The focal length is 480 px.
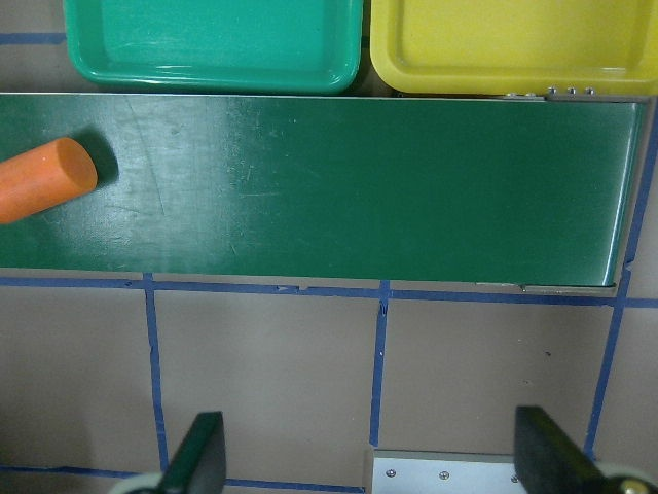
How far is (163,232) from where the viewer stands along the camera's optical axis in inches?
16.21

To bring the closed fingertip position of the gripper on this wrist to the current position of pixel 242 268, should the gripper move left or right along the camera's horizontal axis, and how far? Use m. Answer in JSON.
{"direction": "left", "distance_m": 0.089}

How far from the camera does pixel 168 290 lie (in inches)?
19.68

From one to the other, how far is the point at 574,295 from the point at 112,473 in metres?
0.56

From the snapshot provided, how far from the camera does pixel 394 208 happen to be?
0.40 m

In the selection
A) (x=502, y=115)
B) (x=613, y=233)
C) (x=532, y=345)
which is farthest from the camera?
(x=532, y=345)

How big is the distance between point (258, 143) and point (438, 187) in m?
0.15

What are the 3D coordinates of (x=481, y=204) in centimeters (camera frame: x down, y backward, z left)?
(-3.5, -39.1, -12.3)

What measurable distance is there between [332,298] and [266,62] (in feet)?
0.78

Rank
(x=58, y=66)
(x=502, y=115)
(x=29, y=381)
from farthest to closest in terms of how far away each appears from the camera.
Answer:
(x=29, y=381) > (x=58, y=66) > (x=502, y=115)

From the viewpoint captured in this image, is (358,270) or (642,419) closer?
(358,270)

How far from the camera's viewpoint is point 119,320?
0.51m

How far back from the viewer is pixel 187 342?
51.6 cm

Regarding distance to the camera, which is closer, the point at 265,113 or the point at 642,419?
the point at 265,113

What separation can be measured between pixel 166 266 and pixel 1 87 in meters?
0.24

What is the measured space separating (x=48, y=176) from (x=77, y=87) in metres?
0.12

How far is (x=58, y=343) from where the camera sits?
52.4 cm

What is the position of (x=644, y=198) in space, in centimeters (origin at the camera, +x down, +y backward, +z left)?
(-4.6, -45.1, -29.6)

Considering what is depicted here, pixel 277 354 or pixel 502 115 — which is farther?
pixel 277 354

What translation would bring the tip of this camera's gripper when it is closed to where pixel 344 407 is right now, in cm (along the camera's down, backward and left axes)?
(11.9, -37.0, -0.4)

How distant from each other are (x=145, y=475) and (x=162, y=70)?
452 millimetres

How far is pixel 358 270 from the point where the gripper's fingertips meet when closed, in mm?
254

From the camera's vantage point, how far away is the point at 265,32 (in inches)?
16.67

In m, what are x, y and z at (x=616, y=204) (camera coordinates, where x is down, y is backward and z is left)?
(-0.035, -0.388, -0.232)

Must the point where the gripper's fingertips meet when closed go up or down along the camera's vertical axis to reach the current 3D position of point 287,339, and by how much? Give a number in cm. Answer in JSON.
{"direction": "down", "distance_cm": 4.0}

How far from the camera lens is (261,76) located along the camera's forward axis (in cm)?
42.2

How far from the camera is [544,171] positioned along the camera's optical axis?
0.38m
